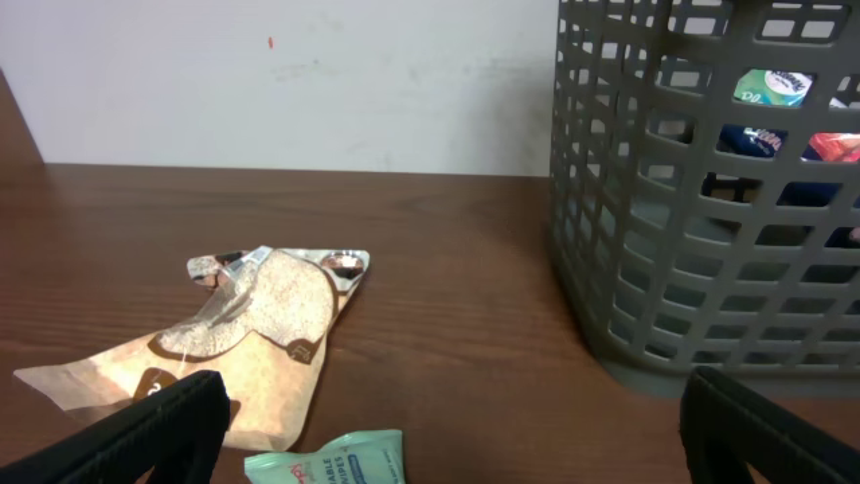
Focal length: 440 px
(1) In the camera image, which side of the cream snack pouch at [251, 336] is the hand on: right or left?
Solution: right
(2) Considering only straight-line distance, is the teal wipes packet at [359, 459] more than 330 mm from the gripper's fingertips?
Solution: no
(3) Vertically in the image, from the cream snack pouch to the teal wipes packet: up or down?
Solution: down
